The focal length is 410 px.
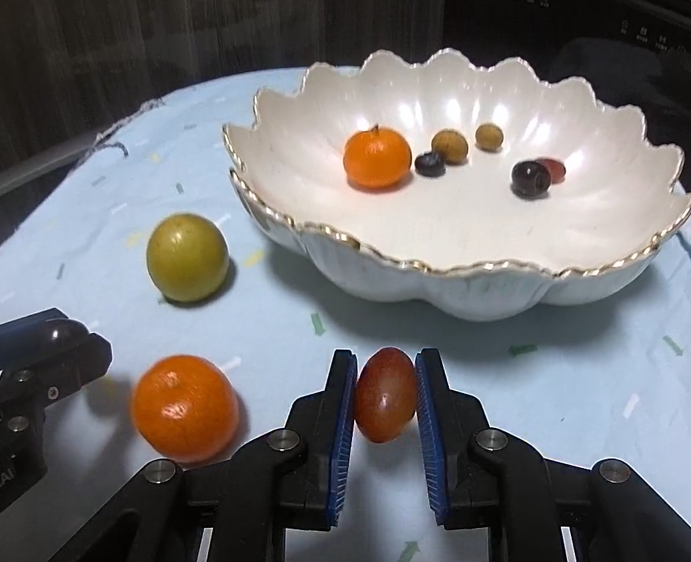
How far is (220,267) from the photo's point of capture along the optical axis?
0.217 metres

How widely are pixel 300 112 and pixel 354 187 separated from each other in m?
0.076

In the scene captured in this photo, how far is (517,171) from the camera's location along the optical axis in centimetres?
25.4

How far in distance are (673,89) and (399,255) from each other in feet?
1.368

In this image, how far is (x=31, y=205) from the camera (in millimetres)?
545

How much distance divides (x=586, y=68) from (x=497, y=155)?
299 millimetres

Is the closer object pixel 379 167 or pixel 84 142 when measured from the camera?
pixel 379 167

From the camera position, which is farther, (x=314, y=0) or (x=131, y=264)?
(x=314, y=0)

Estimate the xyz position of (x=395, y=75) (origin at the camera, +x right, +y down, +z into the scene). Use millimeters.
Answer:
(41, -180, 326)

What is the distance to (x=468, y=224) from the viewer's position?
0.808 feet

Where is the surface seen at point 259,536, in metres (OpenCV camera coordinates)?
(-0.014, 0.039, 0.053)

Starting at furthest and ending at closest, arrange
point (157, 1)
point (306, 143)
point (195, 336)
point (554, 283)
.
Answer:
point (157, 1)
point (306, 143)
point (195, 336)
point (554, 283)

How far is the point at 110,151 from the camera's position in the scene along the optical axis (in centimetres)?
35.4

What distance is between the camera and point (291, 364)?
192 mm

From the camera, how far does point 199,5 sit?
1.601ft

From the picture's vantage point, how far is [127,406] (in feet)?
0.576

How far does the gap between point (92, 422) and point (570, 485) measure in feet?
0.656

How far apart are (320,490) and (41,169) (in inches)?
27.79

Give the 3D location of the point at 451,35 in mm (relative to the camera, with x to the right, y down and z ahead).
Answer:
(186, -447, 635)

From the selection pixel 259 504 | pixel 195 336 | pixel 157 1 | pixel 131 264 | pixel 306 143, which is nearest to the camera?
pixel 259 504

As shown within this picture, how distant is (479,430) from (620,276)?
0.104 meters

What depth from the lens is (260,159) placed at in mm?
245

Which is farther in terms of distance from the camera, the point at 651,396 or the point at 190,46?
the point at 190,46
